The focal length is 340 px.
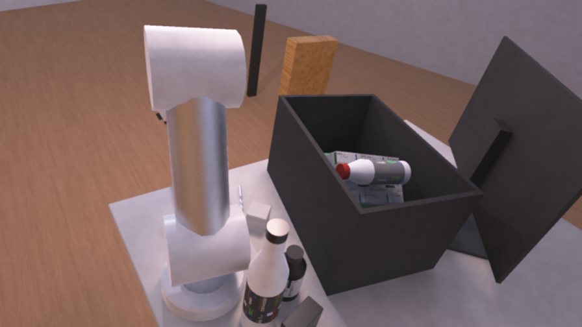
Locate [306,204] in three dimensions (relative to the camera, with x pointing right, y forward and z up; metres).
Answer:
(0.032, 0.689, -0.083)

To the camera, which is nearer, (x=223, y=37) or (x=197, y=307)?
(x=223, y=37)

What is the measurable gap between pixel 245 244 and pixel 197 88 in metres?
0.241

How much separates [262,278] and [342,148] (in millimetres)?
546

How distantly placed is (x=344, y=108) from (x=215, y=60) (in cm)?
48.3

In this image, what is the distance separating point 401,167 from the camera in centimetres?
66.8

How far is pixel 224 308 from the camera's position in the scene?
1.852 feet

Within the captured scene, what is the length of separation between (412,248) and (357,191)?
14.7 centimetres

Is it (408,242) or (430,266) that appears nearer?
(408,242)

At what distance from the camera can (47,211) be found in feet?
4.823

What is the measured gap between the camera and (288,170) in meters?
0.769

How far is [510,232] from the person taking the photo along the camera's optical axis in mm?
616

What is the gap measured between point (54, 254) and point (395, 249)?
4.309 feet

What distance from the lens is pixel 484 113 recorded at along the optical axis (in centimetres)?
83.5

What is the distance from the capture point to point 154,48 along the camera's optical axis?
40.9 centimetres

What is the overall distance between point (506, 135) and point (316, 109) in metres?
0.407

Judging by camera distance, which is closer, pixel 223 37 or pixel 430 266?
pixel 223 37

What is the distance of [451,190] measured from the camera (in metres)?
0.664

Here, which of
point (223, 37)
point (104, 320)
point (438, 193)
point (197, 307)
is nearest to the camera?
point (223, 37)

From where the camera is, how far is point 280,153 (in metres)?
0.805

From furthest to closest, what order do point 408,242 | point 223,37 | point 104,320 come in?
point 104,320 > point 408,242 > point 223,37

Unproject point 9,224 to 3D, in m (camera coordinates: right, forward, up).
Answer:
(-1.138, 1.386, -0.248)

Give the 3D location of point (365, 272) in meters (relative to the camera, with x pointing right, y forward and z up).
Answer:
(0.138, 0.637, -0.203)
